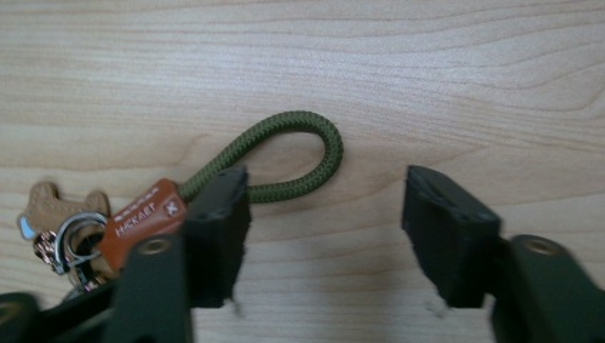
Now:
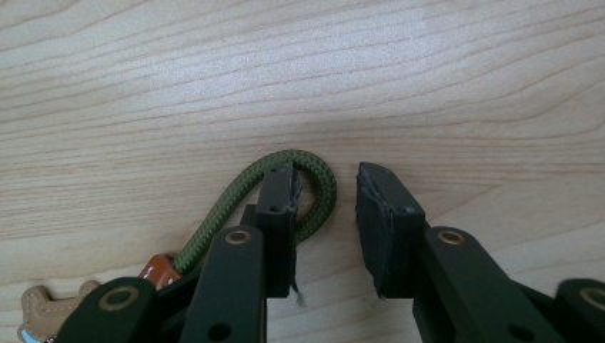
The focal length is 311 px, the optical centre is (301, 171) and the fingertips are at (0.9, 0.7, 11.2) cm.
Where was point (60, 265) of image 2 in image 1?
[68, 156]
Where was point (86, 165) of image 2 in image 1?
[113, 64]
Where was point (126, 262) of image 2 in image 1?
[130, 163]
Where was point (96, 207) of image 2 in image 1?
[114, 107]
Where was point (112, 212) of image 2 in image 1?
[127, 113]
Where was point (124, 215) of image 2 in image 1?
[138, 118]
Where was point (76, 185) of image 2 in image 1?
[100, 82]
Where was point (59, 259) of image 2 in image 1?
[68, 150]
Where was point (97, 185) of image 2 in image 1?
[121, 85]
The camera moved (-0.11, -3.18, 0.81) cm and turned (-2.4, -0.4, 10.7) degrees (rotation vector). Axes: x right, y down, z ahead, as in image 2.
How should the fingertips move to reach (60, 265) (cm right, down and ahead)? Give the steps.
Match in image 1: (68, 156)
Lens distortion: small
With the camera's turn undone = (68, 156) rotated by (2.4, 0.4, -10.7) degrees = (71, 186)
Disparity in y = 186 − 265 = -79 px
Pixels from centre = 186 − 171 = 15 px
Depth = (focal length × move down − pixels from centre × move ahead) ÷ disparity = (311 × (-3.18) − 15 × 0.81) ÷ (-79) = (-988.98 − 12.15) ÷ (-79) = -1001.13 ÷ (-79) = 12.7 cm
Right of the camera ≈ -10.0 cm
Down from the camera ≈ 3.9 cm
From the fingertips = (right, down, depth) − fingertips = (-10.0, 3.9, 12.7) − (0.9, 0.7, 11.2) = (-10.9, 3.2, 1.5) cm
If I closed now, would that point be between the fingertips? no
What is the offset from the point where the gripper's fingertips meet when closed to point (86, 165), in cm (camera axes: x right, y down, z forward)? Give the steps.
Match in image 1: (113, 64)
Lens distortion: small
With the camera's turn undone = (113, 64) rotated by (2.4, 0.4, -10.7) degrees = (96, 87)
Disparity in y = 87 − 165 = -78 px
Pixels from centre = 87 − 171 = -84 px
Depth = (focal length × move down − pixels from centre × move ahead) ÷ disparity = (311 × (-3.18) − (-84) × 0.81) ÷ (-78) = (-988.98 − (-68.04)) ÷ (-78) = -920.94 ÷ (-78) = 11.8 cm
Right of the camera = (x − centre x) × depth ÷ focal length = (86 − 301) × 11.8 ÷ 311 = -8.2 cm
Down from the camera = (y − centre y) × depth ÷ focal length = (165 − 171) × 11.8 ÷ 311 = -0.2 cm
From the fingertips = (right, down, depth) − fingertips = (-8.2, -0.2, 11.8) − (0.9, 0.7, 11.2) = (-9.1, -0.9, 0.6) cm
If I closed now, would that point be between the fingertips? no
